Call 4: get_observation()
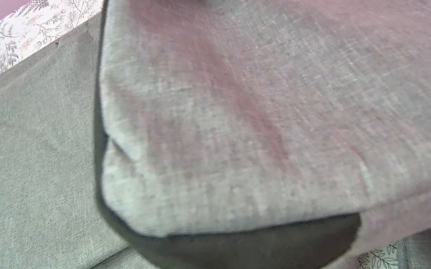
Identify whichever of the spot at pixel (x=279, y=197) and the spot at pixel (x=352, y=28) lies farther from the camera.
The spot at pixel (x=352, y=28)
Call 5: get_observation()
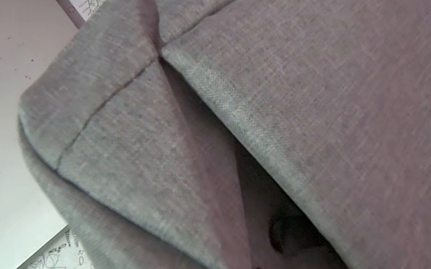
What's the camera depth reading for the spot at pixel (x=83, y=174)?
90 mm
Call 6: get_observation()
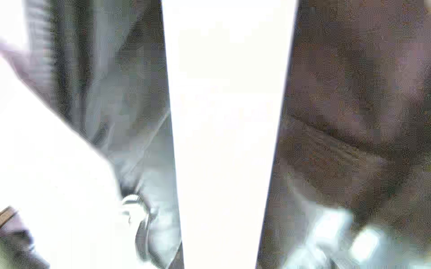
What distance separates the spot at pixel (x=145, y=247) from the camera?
82 mm
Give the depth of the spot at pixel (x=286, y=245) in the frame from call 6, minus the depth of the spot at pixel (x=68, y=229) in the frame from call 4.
-152 mm
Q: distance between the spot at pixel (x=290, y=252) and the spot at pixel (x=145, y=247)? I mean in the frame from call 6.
74 mm
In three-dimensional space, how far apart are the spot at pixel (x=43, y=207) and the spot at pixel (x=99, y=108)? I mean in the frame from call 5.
195 mm
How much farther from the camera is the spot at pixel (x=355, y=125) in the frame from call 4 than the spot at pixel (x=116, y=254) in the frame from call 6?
22 mm
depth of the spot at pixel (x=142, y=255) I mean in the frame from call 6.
81 mm
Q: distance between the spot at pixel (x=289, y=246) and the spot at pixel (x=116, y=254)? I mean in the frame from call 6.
76 mm
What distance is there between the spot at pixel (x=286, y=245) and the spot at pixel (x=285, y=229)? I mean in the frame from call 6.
8 mm
